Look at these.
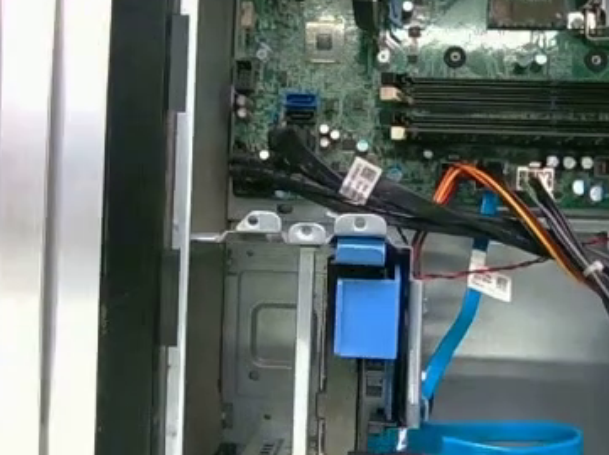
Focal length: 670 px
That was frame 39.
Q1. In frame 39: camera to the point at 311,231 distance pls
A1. Depth: 22.4cm.

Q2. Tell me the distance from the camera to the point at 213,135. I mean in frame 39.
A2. The point at 213,135 sits about 32.4cm away.

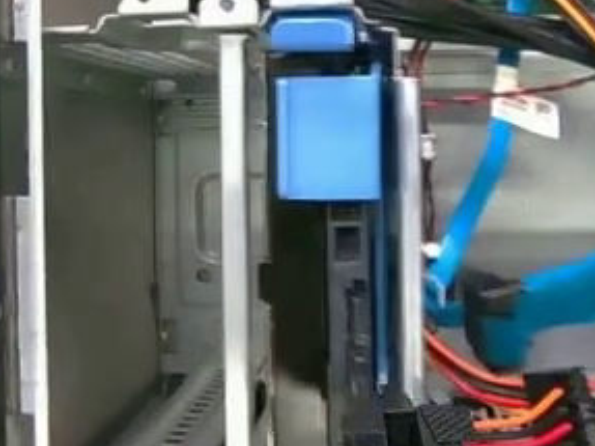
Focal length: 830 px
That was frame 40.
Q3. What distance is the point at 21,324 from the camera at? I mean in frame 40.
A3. That's 17.6cm.

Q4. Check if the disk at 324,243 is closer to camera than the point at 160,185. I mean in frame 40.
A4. yes

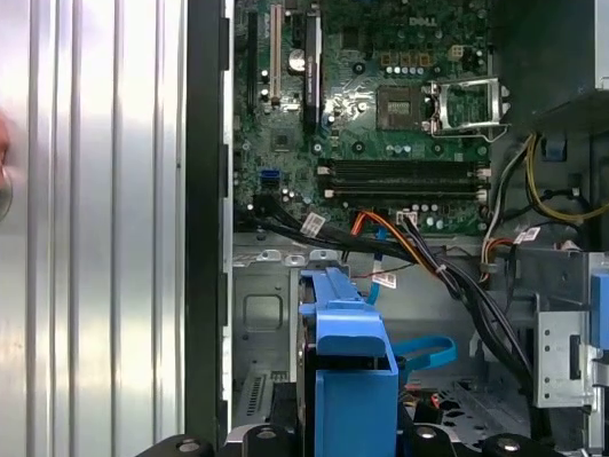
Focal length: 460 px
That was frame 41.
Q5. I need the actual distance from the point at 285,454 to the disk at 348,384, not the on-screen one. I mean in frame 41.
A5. Roughly 2.2cm in a straight line.

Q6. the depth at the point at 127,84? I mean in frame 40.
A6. Looks like 29.6cm.

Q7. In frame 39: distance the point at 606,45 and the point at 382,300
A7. I'd say 22.1cm.

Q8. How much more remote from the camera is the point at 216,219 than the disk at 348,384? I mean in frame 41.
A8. Around 15.4cm, I think.

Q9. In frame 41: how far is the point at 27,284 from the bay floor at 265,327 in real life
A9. Close to 23.0cm.

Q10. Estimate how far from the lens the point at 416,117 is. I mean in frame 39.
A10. The point at 416,117 sits about 35.0cm away.

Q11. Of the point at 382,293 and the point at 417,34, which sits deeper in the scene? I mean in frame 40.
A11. The point at 417,34, by depth.

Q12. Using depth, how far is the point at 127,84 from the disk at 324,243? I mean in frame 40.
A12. About 14.4cm, straight-line.

